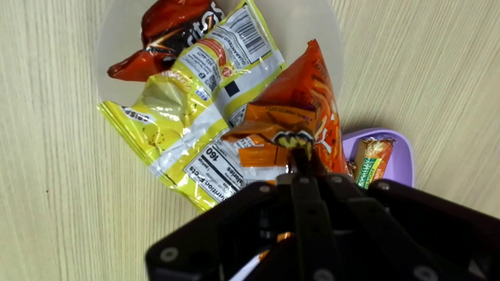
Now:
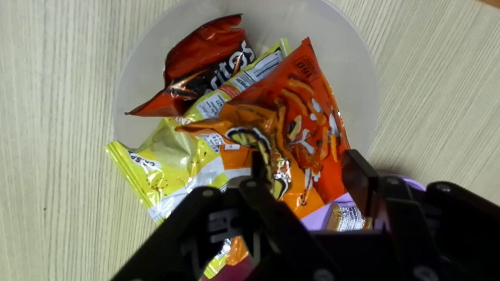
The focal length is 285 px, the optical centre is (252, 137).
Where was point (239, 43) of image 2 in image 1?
[209, 3]
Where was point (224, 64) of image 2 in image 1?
[197, 24]
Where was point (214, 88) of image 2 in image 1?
[191, 45]
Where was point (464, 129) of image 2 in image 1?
[438, 78]
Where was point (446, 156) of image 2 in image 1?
[424, 106]
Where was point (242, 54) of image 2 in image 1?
[213, 13]
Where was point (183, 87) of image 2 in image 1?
[160, 45]
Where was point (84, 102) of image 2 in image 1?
[71, 82]
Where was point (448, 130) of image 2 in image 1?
[423, 81]
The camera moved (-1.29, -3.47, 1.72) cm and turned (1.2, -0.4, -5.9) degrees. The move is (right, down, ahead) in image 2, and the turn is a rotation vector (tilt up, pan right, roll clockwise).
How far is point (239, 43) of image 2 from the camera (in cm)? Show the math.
Same point in image 1: (209, 3)
Lens distortion: small
Corrected for the turn = (209, 3) rotated by (-1.2, 0.4, 5.9) degrees = (225, 7)
Disparity in y = 7 − 43 = -36 px
Pixels from centre = 7 − 137 = -130 px
Depth = (focal length × move down − pixels from centre × move ahead) / disparity = (285 × (-3.47) − (-130) × 1.72) / (-36) = (-988.95 − (-223.6)) / (-36) = -765.35 / (-36) = 21.3 cm
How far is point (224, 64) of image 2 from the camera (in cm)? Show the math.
Same point in image 1: (197, 24)
Lens distortion: small
Corrected for the turn = (197, 24) rotated by (-1.2, 0.4, 5.9) degrees = (211, 26)
Disparity in y = 26 − 64 = -38 px
Pixels from centre = 26 − 137 = -111 px
Depth = (focal length × move down − pixels from centre × move ahead) / disparity = (285 × (-3.47) − (-111) × 1.72) / (-38) = (-988.95 − (-190.92)) / (-38) = -798.03 / (-38) = 21.0 cm
